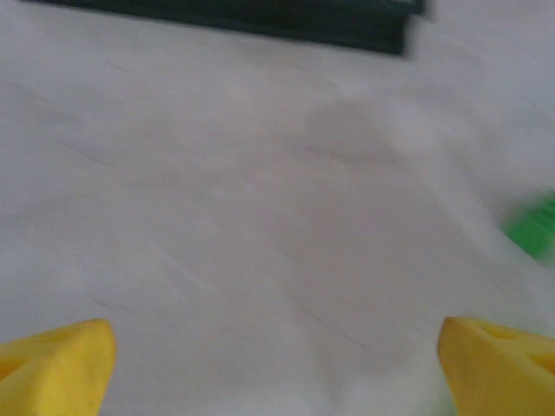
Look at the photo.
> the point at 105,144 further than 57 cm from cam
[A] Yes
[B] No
B
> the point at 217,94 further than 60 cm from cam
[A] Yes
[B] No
B
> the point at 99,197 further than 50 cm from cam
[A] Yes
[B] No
B
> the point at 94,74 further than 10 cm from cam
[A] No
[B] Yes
B
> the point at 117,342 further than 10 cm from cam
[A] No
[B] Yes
B
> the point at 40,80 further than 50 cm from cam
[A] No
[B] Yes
A
